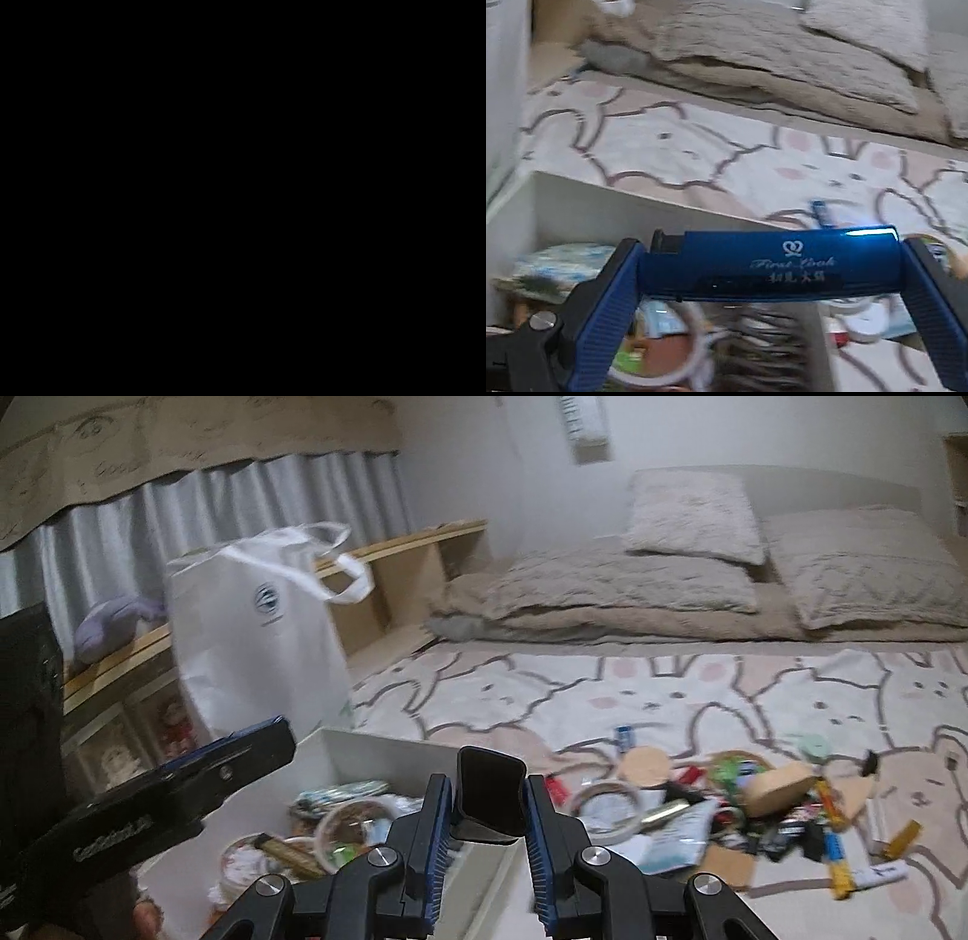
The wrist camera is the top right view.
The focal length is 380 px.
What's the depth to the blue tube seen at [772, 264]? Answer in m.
0.108
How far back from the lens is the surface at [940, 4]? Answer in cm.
103.2
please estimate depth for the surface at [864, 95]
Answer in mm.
844
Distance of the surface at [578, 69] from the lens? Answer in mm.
806
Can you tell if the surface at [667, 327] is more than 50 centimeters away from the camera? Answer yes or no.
No
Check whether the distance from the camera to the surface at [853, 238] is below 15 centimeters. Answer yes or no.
Yes
